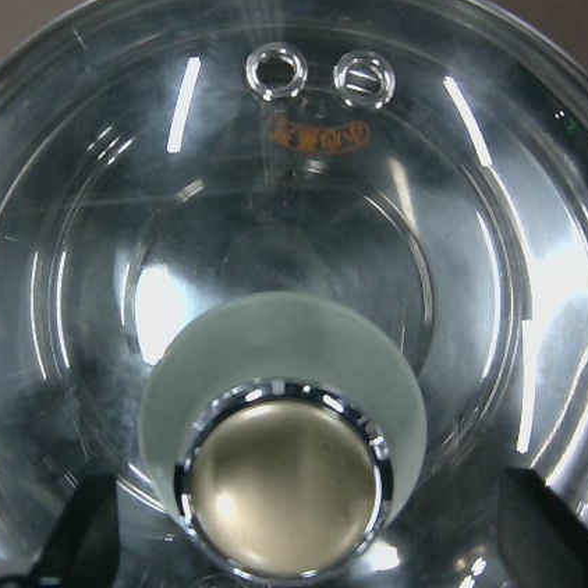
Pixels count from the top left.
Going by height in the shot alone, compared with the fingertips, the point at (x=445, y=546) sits lower.
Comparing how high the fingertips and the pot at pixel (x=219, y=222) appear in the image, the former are lower.
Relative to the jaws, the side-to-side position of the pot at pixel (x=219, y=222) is 2.8 centimeters to the left.
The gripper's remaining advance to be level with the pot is 12.6 centimeters.
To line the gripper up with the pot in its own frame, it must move 5.8 centimeters up.
